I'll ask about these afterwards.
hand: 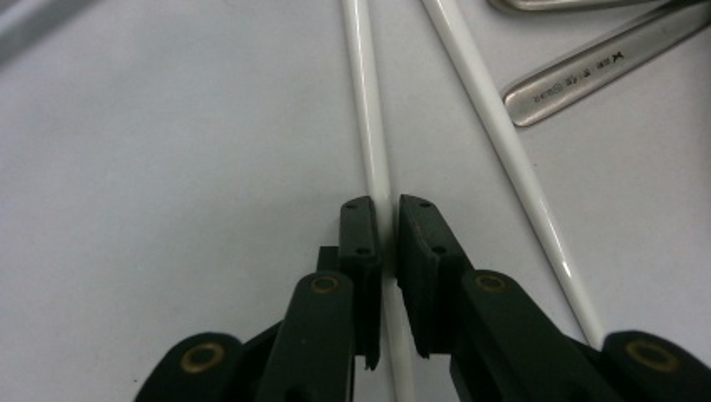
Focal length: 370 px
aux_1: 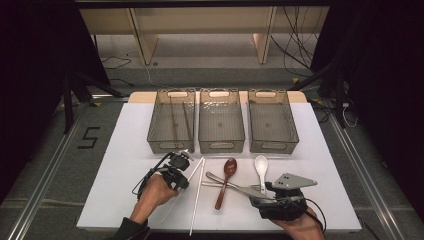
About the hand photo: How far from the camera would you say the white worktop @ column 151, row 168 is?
about 10.3 centimetres
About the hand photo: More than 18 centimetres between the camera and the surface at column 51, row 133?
nope
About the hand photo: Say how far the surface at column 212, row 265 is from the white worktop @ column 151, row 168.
about 3.3 centimetres
